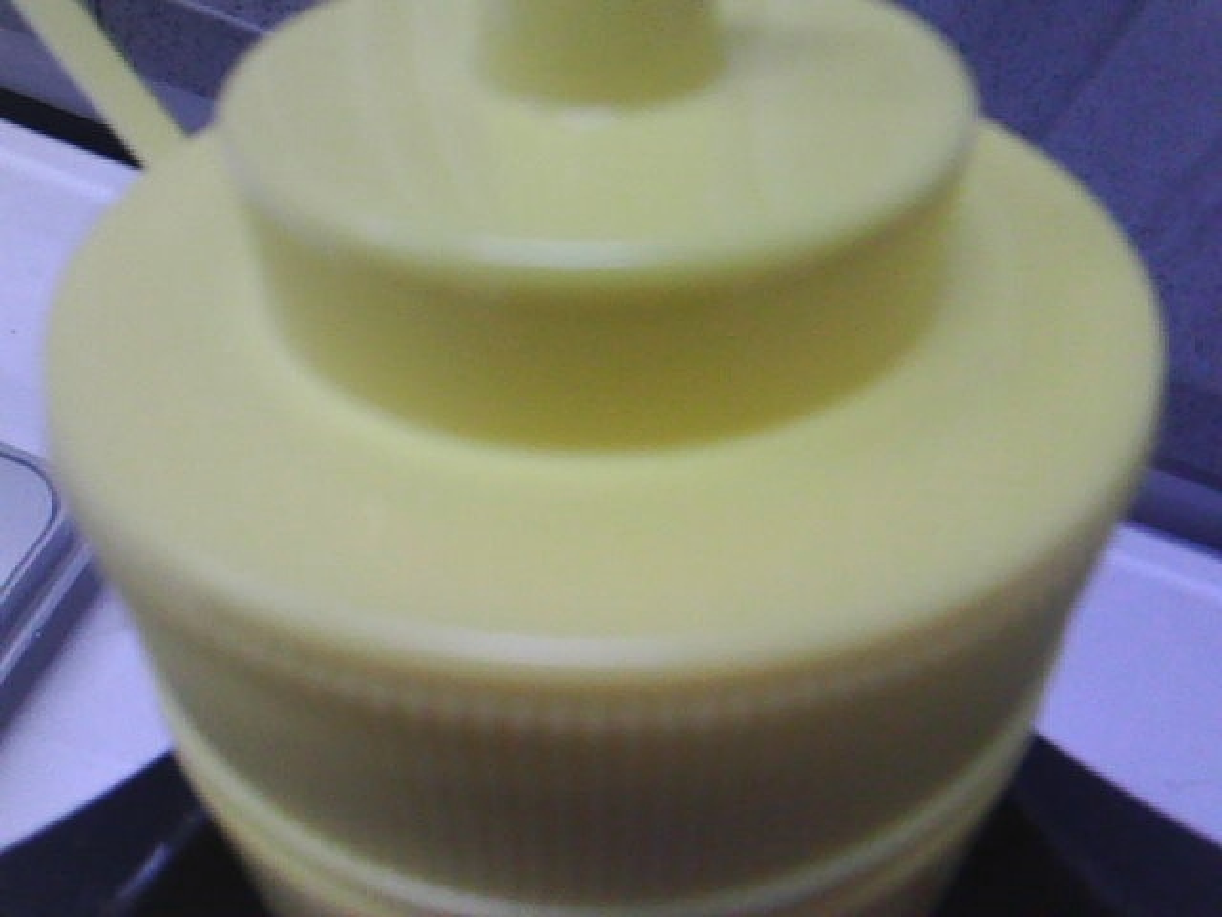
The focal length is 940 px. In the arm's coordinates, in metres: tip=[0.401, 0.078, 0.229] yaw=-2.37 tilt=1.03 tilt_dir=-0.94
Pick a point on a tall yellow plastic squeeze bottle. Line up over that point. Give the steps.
Tall yellow plastic squeeze bottle: pixel (600, 421)
Going straight down, the gripper lands at: (629, 695)
Error right in the picture ≈ -0.016 m
Error up in the picture ≈ -0.008 m (measured in the arm's xy plane; from this camera angle, the point appears above the landing spot)
Picture right, in the arm's axes = (cos(yaw), sin(yaw)) = (cos(-2.37), sin(-2.37)) = (-0.717, -0.697)
Picture up, in the arm's axes = (-sin(yaw), cos(yaw)) = (0.697, -0.717)
Move = error right × picture right + error up × picture up = -0.016 × (-0.717, -0.697) + (-0.008) × (0.697, -0.717) = (0.006, 0.017) m
Goal = tip + move = (0.401, 0.078) + (0.006, 0.017) = (0.407, 0.095) m
Length of the move = √(0.006² + 0.017²) = 0.018 m
Lined up before moving (within 0.02 m)? 0.018 < 0.02, so yes
